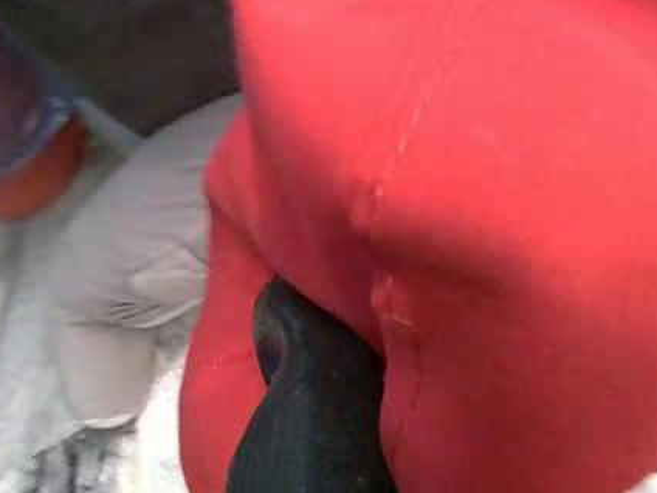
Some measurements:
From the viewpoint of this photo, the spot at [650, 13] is 6.5 cm away.
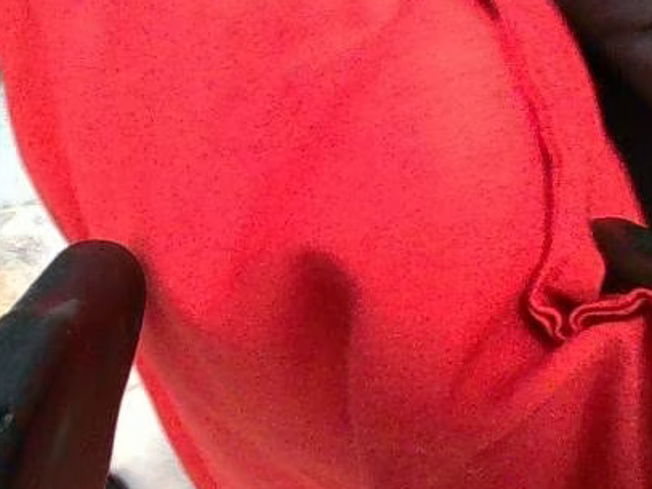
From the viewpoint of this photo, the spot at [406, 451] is 8.3 cm away.
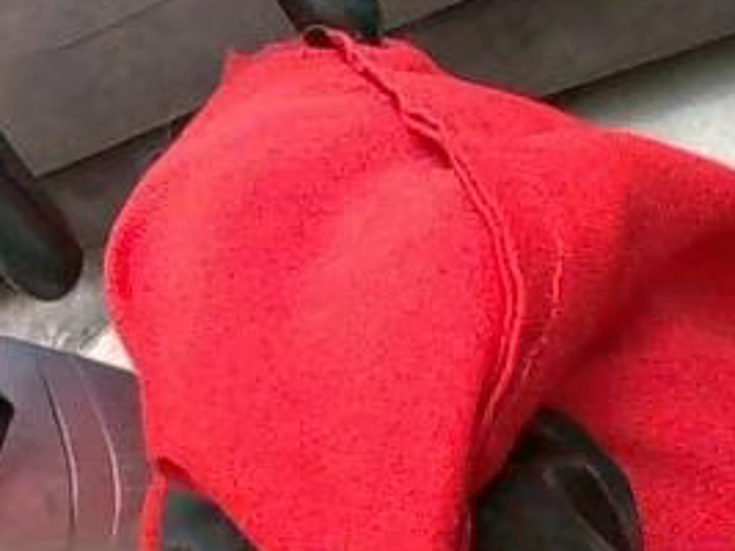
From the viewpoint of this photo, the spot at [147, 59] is 92.3 cm away.
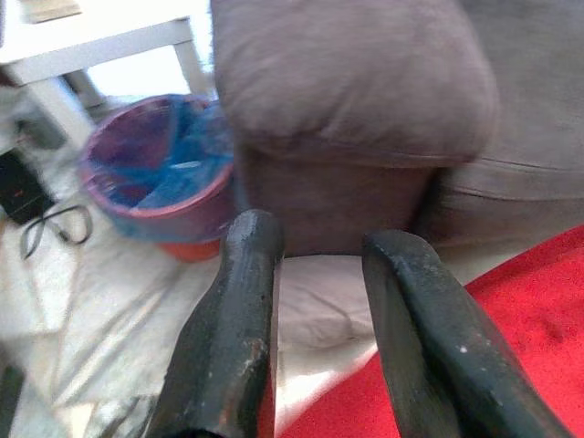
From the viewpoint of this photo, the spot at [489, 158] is 40.2 cm away.
